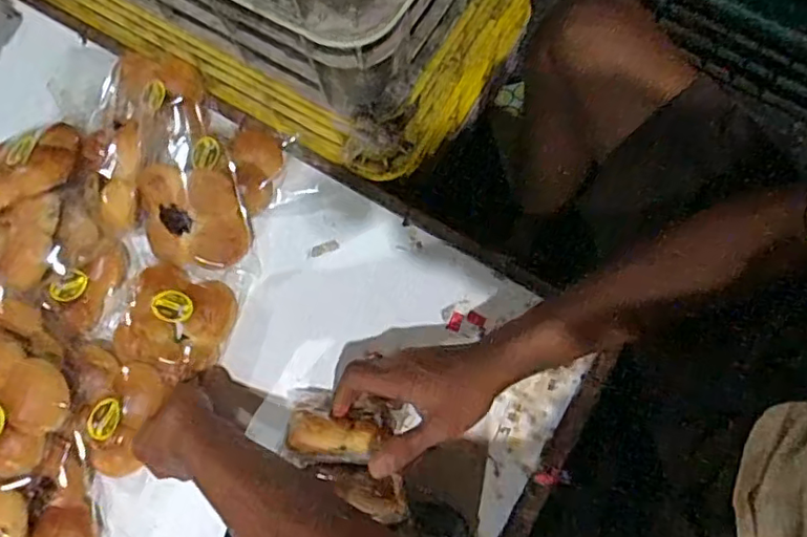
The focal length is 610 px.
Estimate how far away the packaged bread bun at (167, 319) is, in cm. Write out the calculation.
Edge pixels: (129, 305), (227, 339)
Actual size ≈ 11.0 cm
Size in pixels = √((227 − 129)² + (339 − 305)²) = 104 px
Depth = focal length × actual size ÷ size in pixels = 610 × 11.0 ÷ 104 = 64.5 cm
